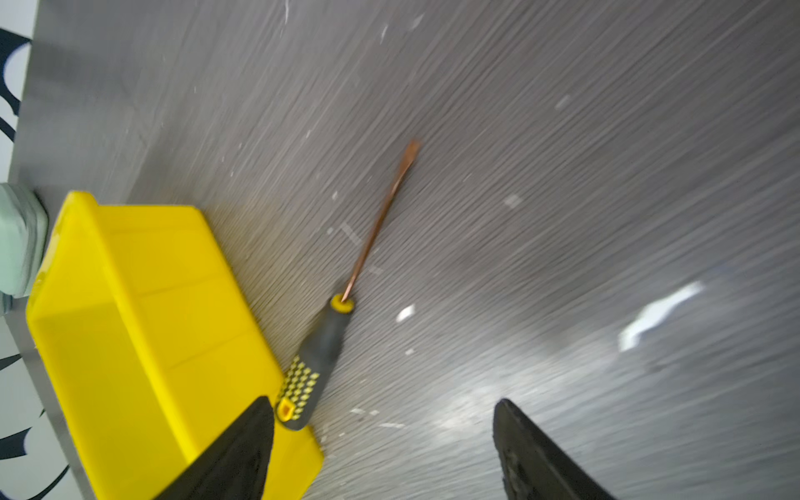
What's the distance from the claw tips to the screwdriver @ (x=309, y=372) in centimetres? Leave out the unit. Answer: 10.7
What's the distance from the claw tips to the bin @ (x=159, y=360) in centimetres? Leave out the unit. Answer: 14.8
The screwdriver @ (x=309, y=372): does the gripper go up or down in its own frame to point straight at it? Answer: down
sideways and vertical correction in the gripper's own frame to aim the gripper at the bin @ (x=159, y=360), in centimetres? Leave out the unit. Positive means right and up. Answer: [-13.3, -3.5]
